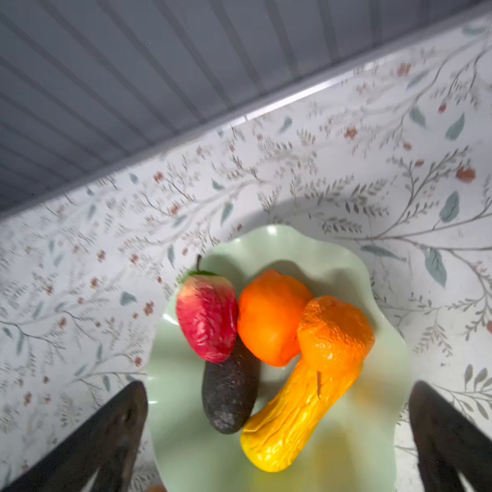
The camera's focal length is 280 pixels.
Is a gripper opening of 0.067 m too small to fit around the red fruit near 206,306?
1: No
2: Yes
1: No
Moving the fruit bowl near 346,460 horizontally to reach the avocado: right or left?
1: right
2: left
2: left
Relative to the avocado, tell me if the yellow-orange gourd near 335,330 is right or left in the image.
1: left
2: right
2: right
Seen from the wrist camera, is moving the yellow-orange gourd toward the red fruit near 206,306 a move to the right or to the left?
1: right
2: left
2: left
